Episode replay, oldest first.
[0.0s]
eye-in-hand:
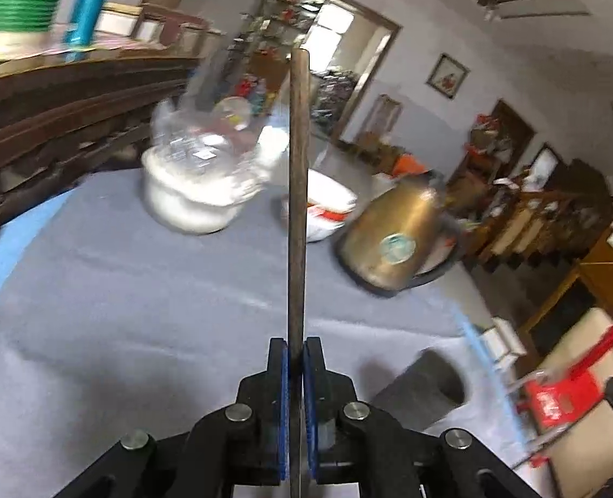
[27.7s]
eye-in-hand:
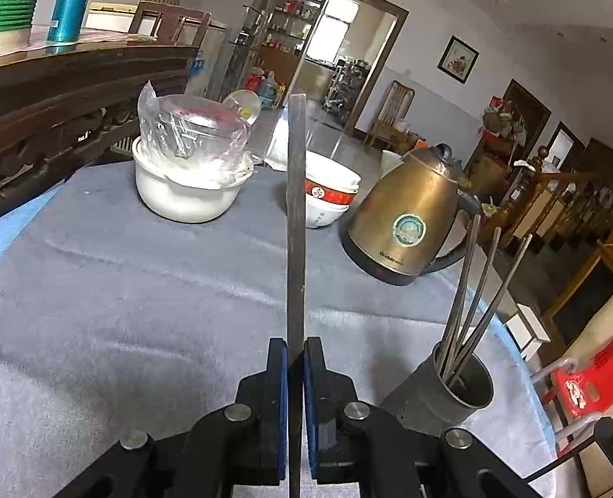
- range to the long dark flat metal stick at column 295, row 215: 4.6 inches
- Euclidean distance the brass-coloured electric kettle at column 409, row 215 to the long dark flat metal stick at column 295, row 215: 15.6 inches
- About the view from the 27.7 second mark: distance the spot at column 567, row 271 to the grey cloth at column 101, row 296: 131.2 inches
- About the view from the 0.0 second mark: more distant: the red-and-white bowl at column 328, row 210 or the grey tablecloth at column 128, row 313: The red-and-white bowl
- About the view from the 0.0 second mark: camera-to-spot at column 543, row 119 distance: 162.5 inches
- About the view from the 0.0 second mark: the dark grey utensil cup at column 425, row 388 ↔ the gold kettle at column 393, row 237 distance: 11.3 inches
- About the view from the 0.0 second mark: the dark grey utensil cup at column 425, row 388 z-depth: 11.8 inches
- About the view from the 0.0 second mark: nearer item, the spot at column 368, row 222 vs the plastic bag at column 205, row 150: The plastic bag at column 205, row 150
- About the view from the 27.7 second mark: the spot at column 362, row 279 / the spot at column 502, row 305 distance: 84.6 inches
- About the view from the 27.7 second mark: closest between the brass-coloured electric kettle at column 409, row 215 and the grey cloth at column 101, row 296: The grey cloth
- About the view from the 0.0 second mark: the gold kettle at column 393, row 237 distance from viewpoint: 21.2 inches
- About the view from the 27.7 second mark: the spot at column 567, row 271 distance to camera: 92.3 inches
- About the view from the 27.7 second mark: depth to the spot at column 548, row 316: 73.8 inches
